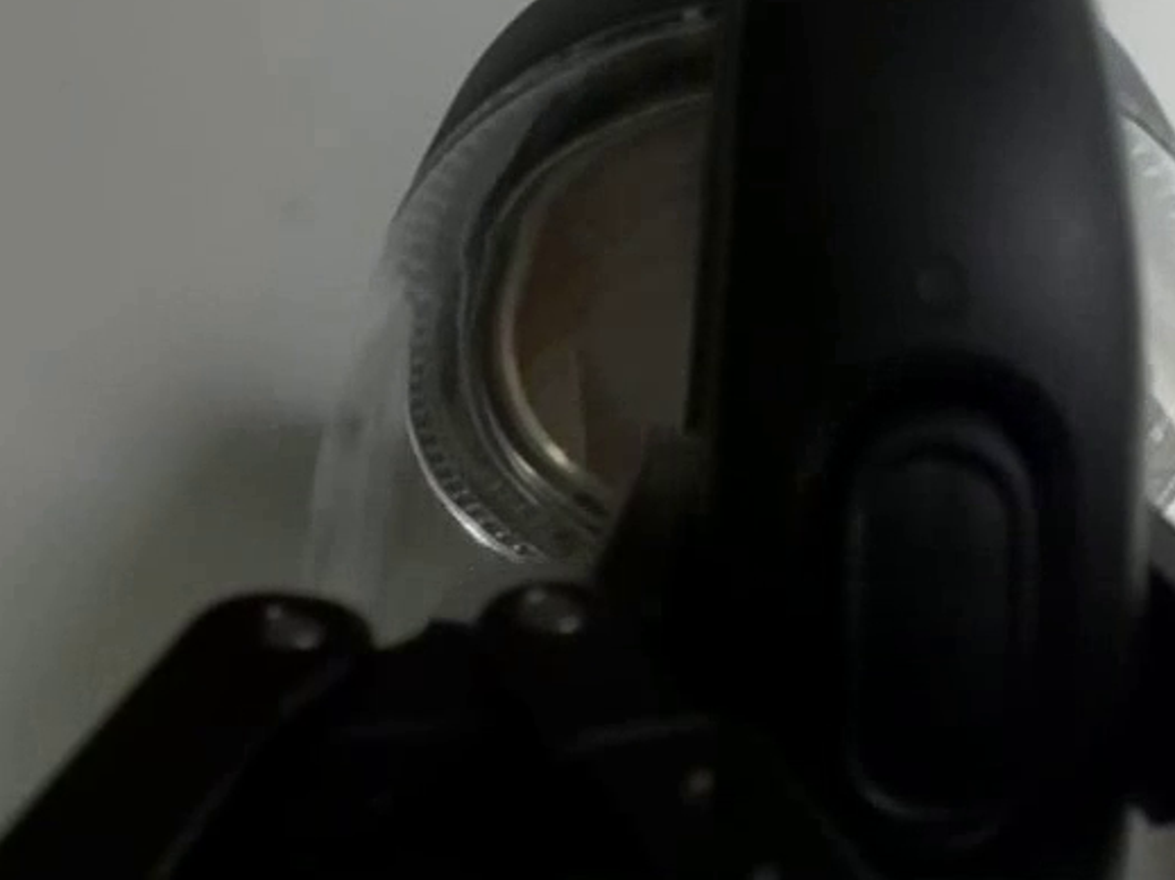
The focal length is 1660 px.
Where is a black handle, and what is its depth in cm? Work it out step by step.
Pixel: (920, 360)
Edge pixels: (697, 354), (1141, 366)
Span in the image = sqrt((1141 - 697)^2 + (366 - 354)^2) = 444 px
Real span: about 3.6 cm
Distance from the camera = focal length * real span / span in the image = 1660 * 3.6 / 444 = 13.5 cm
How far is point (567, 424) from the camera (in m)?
0.20
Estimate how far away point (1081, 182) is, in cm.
13.9
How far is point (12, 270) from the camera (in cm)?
38.7
